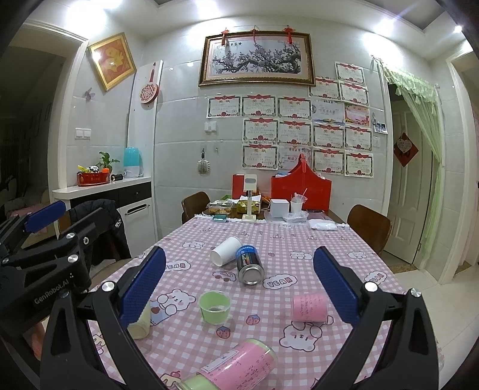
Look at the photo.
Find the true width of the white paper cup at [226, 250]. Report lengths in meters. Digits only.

0.060

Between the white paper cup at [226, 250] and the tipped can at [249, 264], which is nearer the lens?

tipped can

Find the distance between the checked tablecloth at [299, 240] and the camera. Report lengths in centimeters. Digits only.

70.2

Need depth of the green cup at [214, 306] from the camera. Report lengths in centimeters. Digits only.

33.5

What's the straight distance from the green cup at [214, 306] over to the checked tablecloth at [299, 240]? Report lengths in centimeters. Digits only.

47.3

